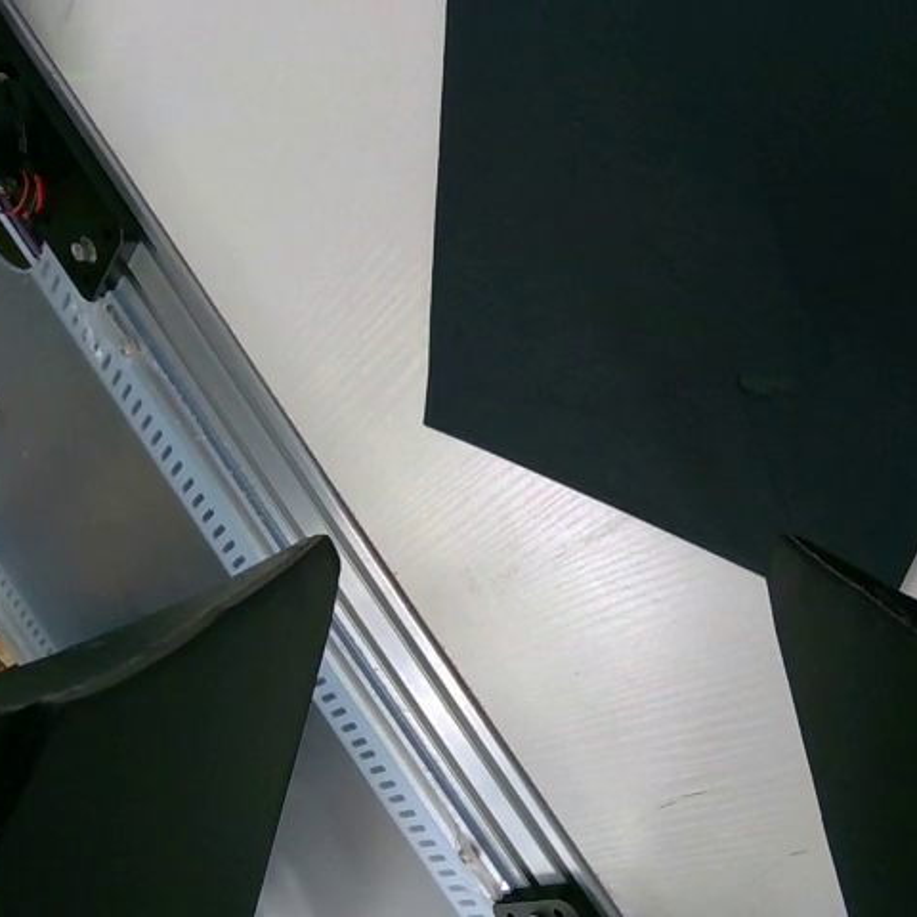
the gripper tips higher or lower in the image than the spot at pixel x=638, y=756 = higher
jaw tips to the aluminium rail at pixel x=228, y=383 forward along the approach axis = 203 mm
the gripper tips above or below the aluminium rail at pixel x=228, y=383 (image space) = below
